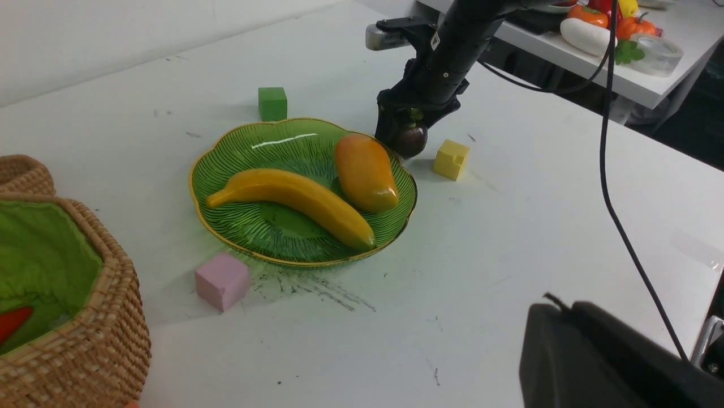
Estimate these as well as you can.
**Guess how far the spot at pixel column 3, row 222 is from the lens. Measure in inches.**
15.2 inches.

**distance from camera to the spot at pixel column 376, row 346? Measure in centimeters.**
Roughly 47.9 centimeters.

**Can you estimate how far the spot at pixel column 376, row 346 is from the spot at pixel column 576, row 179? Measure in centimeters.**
I get 40.7 centimeters.

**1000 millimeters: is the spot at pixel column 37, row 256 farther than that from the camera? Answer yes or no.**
no

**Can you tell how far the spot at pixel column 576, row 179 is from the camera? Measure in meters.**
About 0.716 meters from the camera.

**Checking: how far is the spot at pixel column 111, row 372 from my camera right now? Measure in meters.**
Approximately 0.353 meters.

